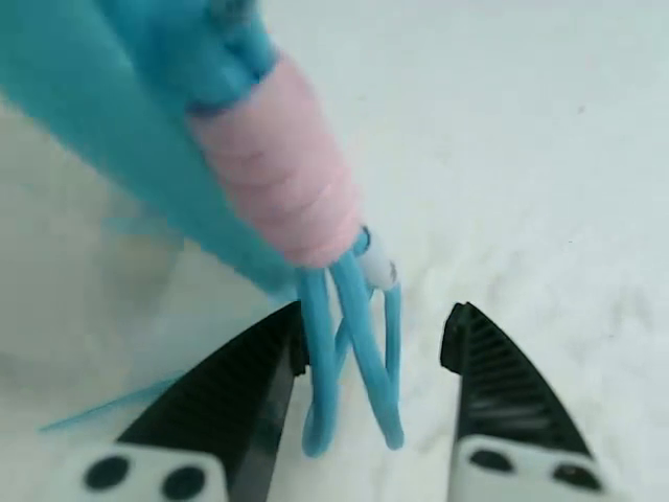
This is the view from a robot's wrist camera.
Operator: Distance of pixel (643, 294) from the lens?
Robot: It's roughly 20.5 centimetres from the lens.
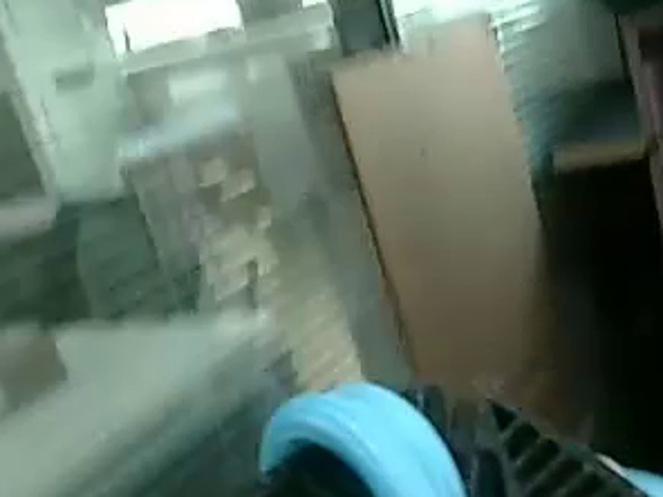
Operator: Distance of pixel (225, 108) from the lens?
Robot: It's roughly 99.7 centimetres from the lens.
